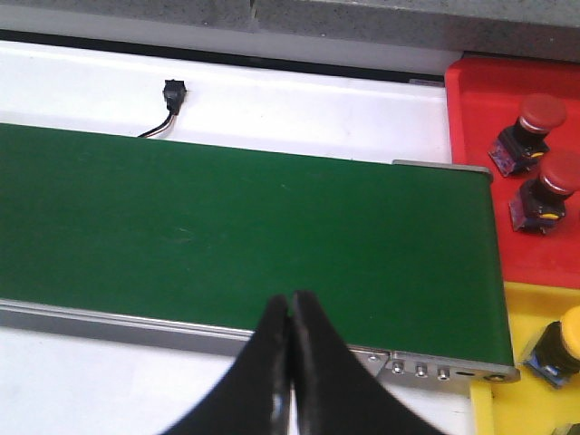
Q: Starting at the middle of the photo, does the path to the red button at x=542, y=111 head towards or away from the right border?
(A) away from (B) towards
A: B
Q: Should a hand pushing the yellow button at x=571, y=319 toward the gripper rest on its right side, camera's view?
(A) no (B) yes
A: B
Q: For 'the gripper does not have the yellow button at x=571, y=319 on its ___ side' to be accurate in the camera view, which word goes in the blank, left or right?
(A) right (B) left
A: B
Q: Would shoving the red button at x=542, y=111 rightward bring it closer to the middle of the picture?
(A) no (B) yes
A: A
